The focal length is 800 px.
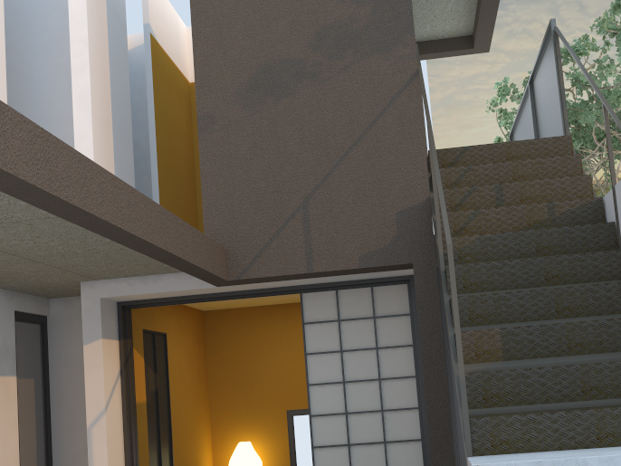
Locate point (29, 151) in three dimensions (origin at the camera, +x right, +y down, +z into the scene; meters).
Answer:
(-1.07, -0.31, 3.12)

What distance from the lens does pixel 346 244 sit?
6036mm

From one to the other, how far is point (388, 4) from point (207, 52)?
57.7 inches

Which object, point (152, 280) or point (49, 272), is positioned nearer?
point (49, 272)

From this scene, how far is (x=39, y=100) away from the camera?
785 centimetres

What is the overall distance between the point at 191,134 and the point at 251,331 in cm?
255

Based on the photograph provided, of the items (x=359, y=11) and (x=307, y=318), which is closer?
(x=359, y=11)

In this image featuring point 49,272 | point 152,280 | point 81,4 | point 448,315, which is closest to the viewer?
point 448,315

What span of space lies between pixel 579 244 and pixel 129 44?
23.3 ft

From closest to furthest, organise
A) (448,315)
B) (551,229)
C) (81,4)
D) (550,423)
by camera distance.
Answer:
(550,423) < (448,315) < (551,229) < (81,4)

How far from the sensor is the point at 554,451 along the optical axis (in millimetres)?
3687

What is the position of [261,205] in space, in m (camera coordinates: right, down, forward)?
(-0.38, -0.20, 6.18)

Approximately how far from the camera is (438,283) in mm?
6231

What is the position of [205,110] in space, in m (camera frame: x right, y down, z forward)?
(-0.82, -0.95, 6.38)

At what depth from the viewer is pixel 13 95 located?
7897 millimetres

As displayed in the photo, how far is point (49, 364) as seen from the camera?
7.37m

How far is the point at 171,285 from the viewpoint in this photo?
6491mm

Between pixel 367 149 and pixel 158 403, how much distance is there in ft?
11.0

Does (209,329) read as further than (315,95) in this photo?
Yes

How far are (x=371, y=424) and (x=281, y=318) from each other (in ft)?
10.4

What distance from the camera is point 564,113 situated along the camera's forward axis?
6.43 m

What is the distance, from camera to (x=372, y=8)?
20.8ft

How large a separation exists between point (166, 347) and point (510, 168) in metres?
4.00
